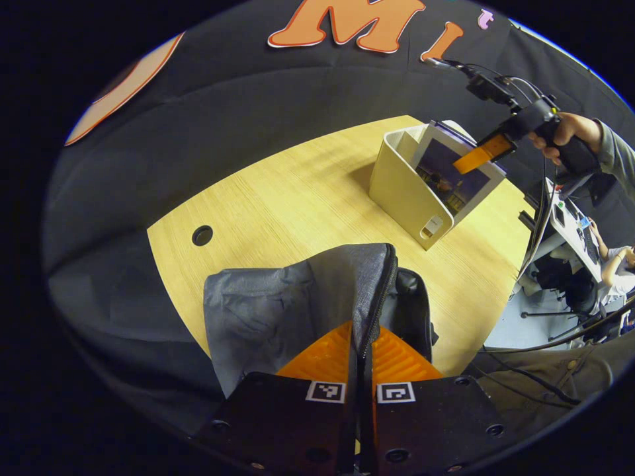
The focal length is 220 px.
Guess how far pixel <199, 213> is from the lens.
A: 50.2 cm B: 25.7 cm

A

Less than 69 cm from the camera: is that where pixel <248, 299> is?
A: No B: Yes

B

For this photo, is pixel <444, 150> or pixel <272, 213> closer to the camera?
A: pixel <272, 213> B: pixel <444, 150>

B

